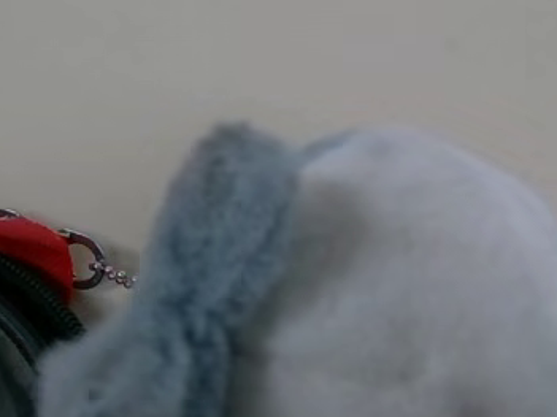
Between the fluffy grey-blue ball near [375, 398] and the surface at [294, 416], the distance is one centimetre.
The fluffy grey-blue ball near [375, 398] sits seven centimetres from the camera.
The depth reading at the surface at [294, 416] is seven centimetres.
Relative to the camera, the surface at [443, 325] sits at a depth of seven centimetres.
